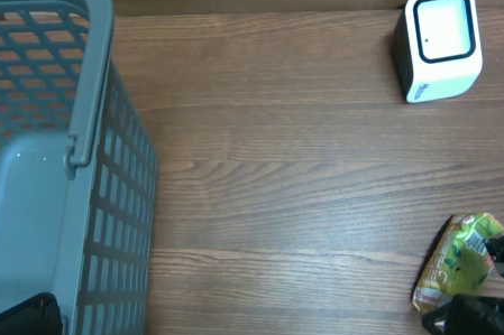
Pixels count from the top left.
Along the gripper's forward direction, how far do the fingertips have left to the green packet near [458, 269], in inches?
Around 10.5 in forward.

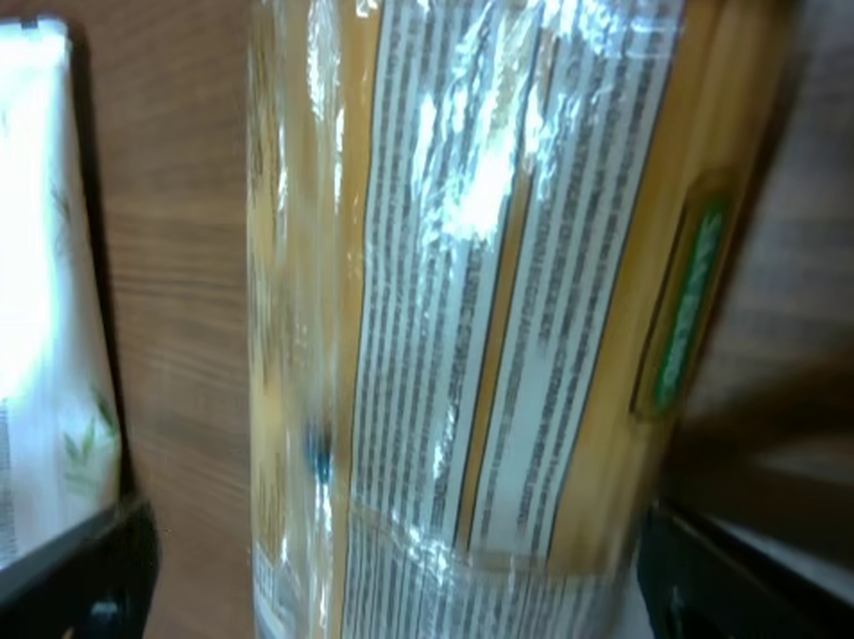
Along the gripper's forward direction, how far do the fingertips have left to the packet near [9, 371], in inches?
Around 3.5 in forward.

